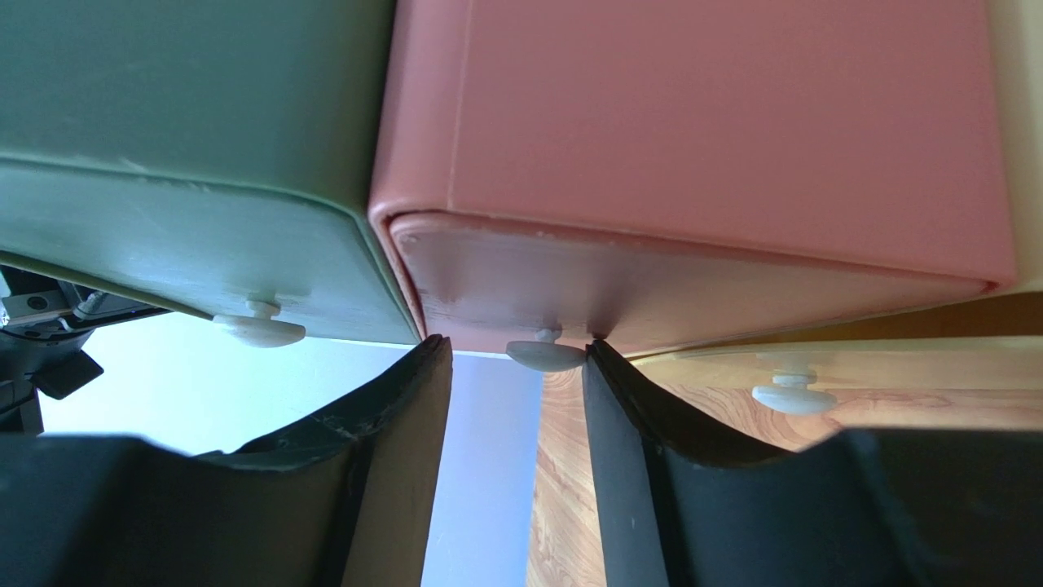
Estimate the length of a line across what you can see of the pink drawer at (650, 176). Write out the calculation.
Actual size: about 6.8 cm
Edges: (374, 176), (1002, 176)
Apparent size = 1002 - 374 = 628 px
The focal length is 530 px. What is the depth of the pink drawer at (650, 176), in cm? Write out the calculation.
Distance from the camera = focal length * actual size / apparent size = 530 * 6.8 / 628 = 5.7 cm
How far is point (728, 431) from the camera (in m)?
0.08
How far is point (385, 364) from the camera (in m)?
0.74
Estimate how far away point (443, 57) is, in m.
0.05
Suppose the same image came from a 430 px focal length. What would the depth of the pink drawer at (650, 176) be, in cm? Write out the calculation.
Distance from the camera = focal length * actual size / apparent size = 430 * 6.8 / 628 = 4.7 cm
